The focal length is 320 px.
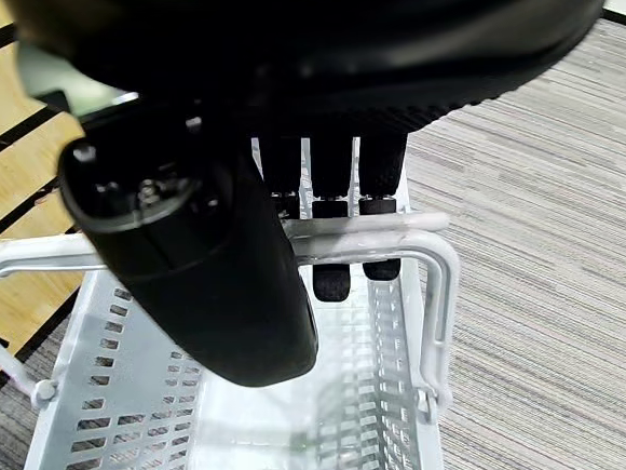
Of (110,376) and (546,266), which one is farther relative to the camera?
(546,266)

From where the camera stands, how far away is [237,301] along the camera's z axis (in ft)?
0.213

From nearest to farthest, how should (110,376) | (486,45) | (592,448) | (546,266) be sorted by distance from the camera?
1. (486,45)
2. (110,376)
3. (592,448)
4. (546,266)

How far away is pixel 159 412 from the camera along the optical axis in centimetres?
30.1

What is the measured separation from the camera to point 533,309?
0.707 metres

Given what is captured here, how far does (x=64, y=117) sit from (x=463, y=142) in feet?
3.414

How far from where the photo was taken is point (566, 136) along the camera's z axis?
3.678ft

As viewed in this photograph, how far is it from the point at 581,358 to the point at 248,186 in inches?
32.84

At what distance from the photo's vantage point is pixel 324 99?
59 mm

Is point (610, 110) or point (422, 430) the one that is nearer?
point (422, 430)

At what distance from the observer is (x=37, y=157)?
0.407m

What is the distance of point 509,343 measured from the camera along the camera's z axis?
2.151 ft

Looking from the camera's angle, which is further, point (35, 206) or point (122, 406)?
point (35, 206)

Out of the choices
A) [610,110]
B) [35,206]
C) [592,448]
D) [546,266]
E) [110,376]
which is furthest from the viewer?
[610,110]

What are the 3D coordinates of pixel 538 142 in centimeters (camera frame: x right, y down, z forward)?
(73.7, -30.5, 108.8)

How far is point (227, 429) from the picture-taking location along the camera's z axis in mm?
357

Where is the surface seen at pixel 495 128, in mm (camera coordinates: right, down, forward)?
(617, -361, 1119)

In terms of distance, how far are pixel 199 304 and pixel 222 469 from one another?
357 millimetres

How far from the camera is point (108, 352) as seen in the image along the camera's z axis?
251mm

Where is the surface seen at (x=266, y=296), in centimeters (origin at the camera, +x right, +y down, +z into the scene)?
(-1.0, 1.3, 6.8)

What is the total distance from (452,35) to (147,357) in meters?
0.321

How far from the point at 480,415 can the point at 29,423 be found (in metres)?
0.746

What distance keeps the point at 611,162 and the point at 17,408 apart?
5.282ft
